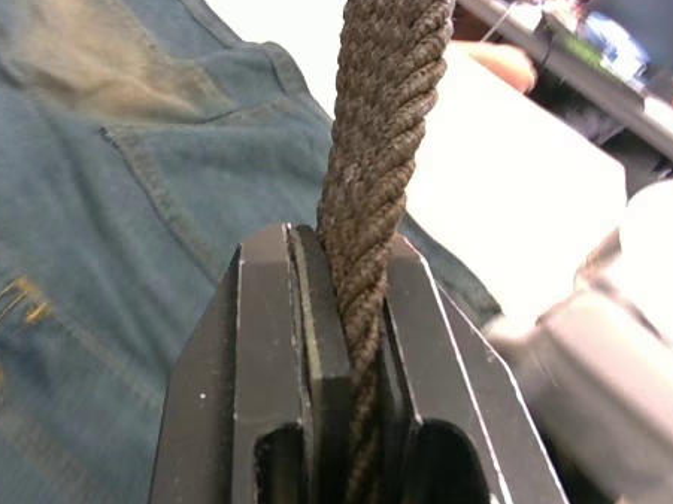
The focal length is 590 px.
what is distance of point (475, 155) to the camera Somewhere near 21.1 in.
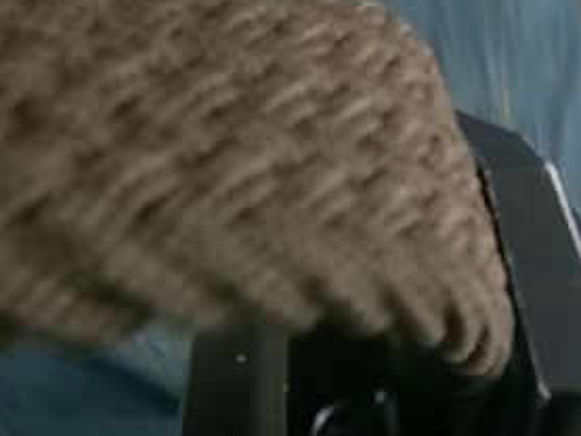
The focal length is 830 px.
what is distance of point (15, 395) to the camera Somewhere near 5.9 in.
